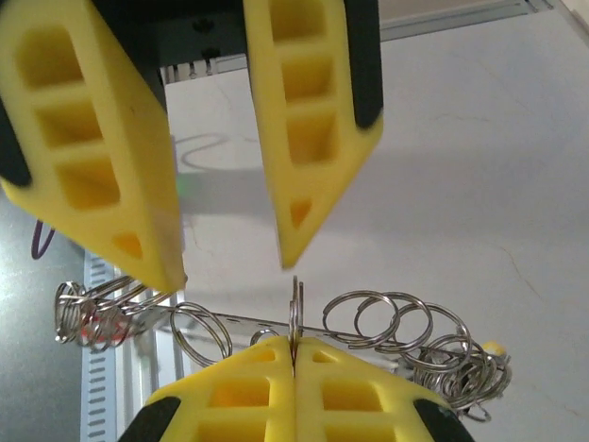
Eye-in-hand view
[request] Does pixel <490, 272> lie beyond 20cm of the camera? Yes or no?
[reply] Yes.
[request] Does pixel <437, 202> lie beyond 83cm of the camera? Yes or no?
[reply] No.
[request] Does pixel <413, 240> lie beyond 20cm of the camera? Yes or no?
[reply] Yes.
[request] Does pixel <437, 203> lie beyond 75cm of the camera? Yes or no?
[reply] No.
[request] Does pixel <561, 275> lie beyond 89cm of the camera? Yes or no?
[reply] No.
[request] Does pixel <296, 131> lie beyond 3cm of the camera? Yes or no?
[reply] Yes.
